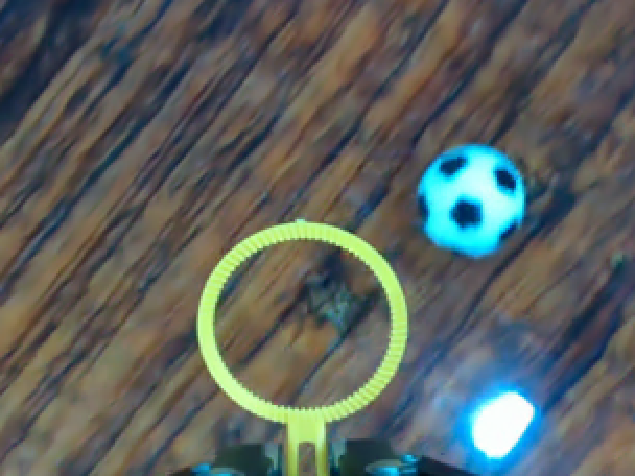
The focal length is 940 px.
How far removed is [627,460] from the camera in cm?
34.1

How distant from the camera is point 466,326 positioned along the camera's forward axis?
1.102 feet

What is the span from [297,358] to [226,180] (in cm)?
6.8

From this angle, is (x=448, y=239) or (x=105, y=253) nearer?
(x=448, y=239)

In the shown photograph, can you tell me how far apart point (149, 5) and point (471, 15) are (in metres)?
0.112

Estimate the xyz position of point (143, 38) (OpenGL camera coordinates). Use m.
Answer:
(-0.061, 0.070, -0.327)

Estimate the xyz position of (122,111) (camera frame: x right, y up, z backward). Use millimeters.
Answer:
(-68, 44, -329)

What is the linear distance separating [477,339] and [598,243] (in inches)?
2.14

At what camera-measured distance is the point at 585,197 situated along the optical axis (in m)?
0.332

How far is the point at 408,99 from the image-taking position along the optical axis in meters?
0.329

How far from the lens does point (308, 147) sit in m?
0.330

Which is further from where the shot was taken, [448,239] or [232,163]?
[232,163]

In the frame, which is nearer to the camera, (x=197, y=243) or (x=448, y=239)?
(x=448, y=239)

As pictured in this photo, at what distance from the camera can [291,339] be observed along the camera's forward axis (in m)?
0.336

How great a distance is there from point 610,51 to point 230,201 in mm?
143

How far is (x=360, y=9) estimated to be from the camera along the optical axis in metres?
0.327

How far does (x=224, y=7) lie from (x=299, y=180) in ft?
0.216

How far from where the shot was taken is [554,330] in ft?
1.103

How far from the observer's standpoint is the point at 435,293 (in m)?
0.335

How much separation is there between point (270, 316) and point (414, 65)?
4.01 inches

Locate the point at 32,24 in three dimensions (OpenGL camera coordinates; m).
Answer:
(-0.099, 0.075, -0.327)
